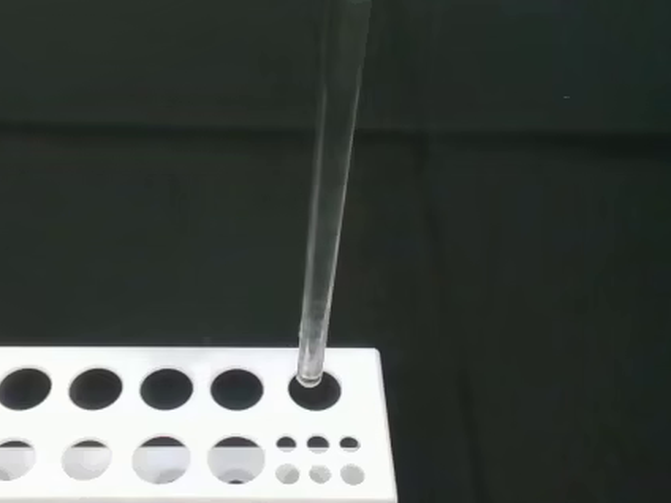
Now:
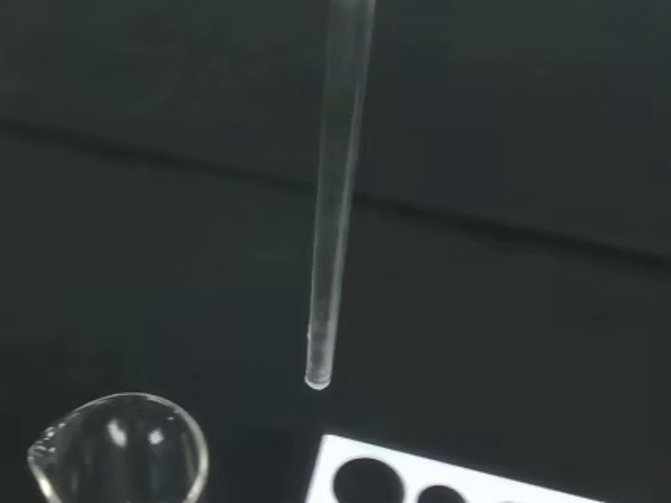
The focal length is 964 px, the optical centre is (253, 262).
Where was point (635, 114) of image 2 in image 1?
[212, 5]
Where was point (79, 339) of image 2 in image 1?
out of view
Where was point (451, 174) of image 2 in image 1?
[33, 87]
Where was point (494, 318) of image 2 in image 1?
[75, 215]
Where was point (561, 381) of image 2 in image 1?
[139, 261]
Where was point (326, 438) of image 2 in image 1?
out of view
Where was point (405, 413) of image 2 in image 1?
out of view
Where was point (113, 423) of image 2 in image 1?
out of view
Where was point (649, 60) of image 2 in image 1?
out of view
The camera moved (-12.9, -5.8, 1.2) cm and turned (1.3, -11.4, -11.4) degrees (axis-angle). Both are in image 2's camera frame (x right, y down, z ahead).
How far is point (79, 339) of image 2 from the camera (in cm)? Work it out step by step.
Match in image 1: out of view, so can't triangulate
Depth by eye ≈ 56.5 cm
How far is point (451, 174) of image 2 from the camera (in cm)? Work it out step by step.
Match in image 1: (33, 87)
Lens distortion: small
Corrected for the turn = (33, 87) rotated by (-1.3, 11.4, 11.4) degrees = (263, 93)
Disparity in x = 263 - 451 = -188 px
Pixels from centre = 263 - 253 = 10 px
Depth = (focal length * move right - pixels from centre * move ahead) / disparity = (964 * (-12.9) - 10 * 1.2) / (-188) = (-12435.6 - 12) / (-188) = -12447.6 / (-188) = 66.2 cm
